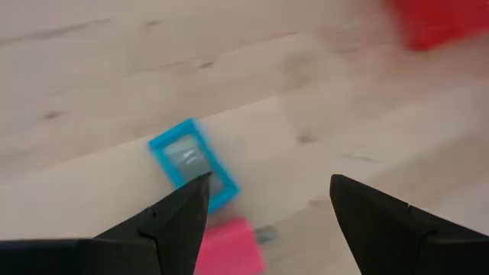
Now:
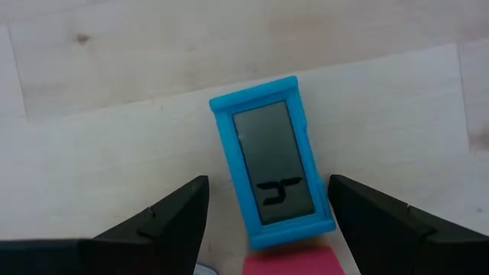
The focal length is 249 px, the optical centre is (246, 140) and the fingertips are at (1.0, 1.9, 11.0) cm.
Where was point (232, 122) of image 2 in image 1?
[164, 153]
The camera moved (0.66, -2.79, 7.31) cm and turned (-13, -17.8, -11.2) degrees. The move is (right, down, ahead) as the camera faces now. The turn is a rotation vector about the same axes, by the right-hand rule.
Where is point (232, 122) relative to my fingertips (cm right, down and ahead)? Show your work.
In image 1: (164, 153)
Lens distortion: small
Without the rotation = (164, 153) rotated by (13, 17.8, 11.2) degrees = (248, 88)
Parallax in y = 88 − 122 = -34 px
Pixels from centre = 88 − 140 = -52 px
Depth = (focal length × move down − pixels from centre × move ahead) ÷ parallax = (249 × (-2.79) − (-52) × 7.31) ÷ (-34) = (-694.71 − (-380.12)) ÷ (-34) = -314.59 ÷ (-34) = 9.3 cm
Right of the camera = (x − centre x) × depth ÷ focal length = (232 − 246) × 9.3 ÷ 249 = -0.5 cm
Down from the camera = (y − centre y) × depth ÷ focal length = (122 − 140) × 9.3 ÷ 249 = -0.7 cm
From the fingertips = (right, down, depth) − fingertips = (-0.5, -0.7, 9.3) − (1.0, 1.9, 11.0) = (-1.5, -2.6, -1.7) cm
Between the fingers? no
